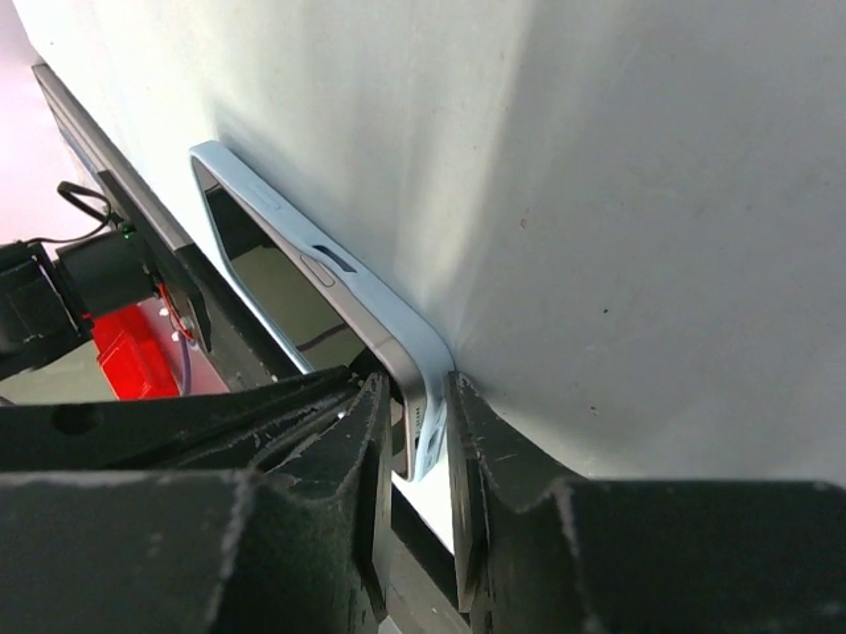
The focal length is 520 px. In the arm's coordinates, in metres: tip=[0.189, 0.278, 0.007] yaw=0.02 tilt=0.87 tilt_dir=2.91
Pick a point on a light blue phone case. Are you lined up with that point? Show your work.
Light blue phone case: at (407, 322)
Where the gripper would land if lowered straight down: (420, 367)
Error right in the image ≈ -0.009 m
Error up in the image ≈ 0.009 m
Image right, in the arm's axes = (cos(yaw), sin(yaw)) = (cos(0.02), sin(0.02)) = (1.000, 0.020)
Image up, in the arm's axes = (-sin(yaw), cos(yaw)) = (-0.020, 1.000)
Move = error right * image right + error up * image up = -0.009 * (1.000, 0.020) + 0.009 * (-0.020, 1.000) = (-0.009, 0.009) m
New position = tip + move = (0.189, 0.278) + (-0.009, 0.009) = (0.180, 0.287) m
Distance to move = sqrt((-0.009)^2 + 0.009^2) = 0.013 m
Lined up (within 0.02 m)? 0.013 < 0.02, so yes
